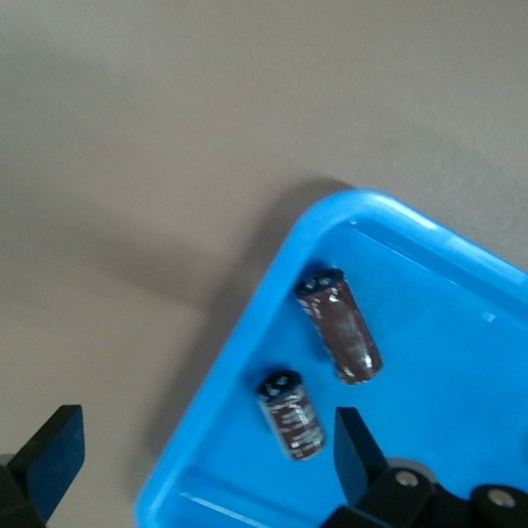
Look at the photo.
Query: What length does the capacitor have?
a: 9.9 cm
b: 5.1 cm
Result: b
